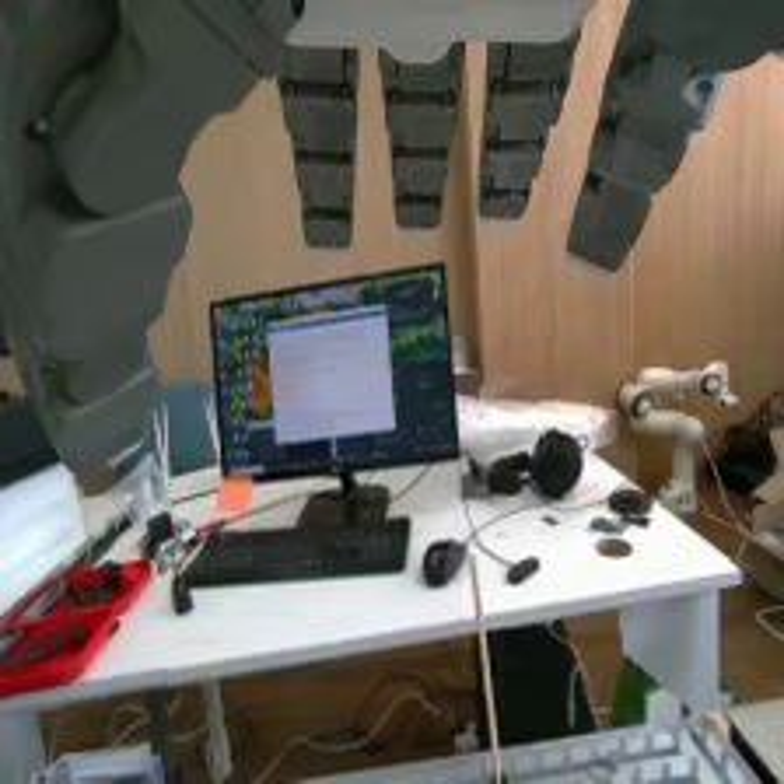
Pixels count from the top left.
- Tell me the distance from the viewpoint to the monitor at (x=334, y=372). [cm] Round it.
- 108 cm
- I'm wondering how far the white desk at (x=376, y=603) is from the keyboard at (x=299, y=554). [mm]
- 216 mm
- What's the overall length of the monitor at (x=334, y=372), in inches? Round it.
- 21 in
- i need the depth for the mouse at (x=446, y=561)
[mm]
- 819 mm
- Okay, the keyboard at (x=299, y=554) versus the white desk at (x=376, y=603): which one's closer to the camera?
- the white desk
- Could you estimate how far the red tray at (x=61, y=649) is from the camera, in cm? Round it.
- 77 cm
